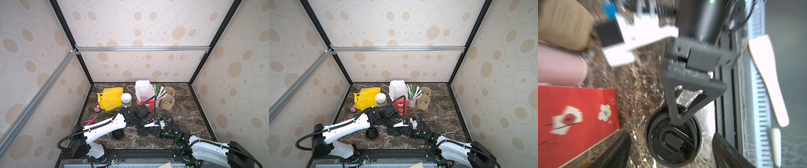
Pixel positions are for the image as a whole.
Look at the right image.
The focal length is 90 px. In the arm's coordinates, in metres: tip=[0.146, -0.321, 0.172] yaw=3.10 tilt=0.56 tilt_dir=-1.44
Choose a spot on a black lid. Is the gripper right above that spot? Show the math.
Black lid: pixel (674, 145)
Going straight down, the gripper lands at: (673, 125)
Offset right in the image ≈ -0.001 m
Offset up in the image ≈ -0.027 m
Image right, in the arm's axes = (cos(yaw), sin(yaw)) = (cos(3.10), sin(3.10)) = (-0.999, 0.042)
Image up, in the arm's axes = (-sin(yaw), cos(yaw)) = (-0.042, -0.999)
Move = offset right * image right + offset up * image up = -0.001 * (-0.999, 0.042) + (-0.027) * (-0.042, -0.999) = (0.002, 0.027) m
Goal = tip + move = (0.146, -0.321) + (0.002, 0.027) = (0.148, -0.294) m
Length of the move = sqrt(0.002^2 + 0.027^2) = 0.027 m
Lined up (within 0.02 m)? 0.027 >= 0.02, so no
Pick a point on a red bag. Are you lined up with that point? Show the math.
Red bag: pixel (574, 116)
Going straight down, the gripper lands at: (673, 125)
Offset right in the image ≈ -0.165 m
Offset up in the image ≈ 0.006 m
Image right, in the arm's axes = (cos(yaw), sin(yaw)) = (cos(3.10), sin(3.10)) = (-0.999, 0.042)
Image up, in the arm's axes = (-sin(yaw), cos(yaw)) = (-0.042, -0.999)
Move = offset right * image right + offset up * image up = -0.165 * (-0.999, 0.042) + 0.006 * (-0.042, -0.999) = (0.165, -0.013) m
Goal = tip + move = (0.146, -0.321) + (0.165, -0.013) = (0.311, -0.334) m
Length of the move = sqrt(0.165^2 + (-0.013)^2) = 0.166 m
Lined up (within 0.02 m)? 0.166 >= 0.02, so no
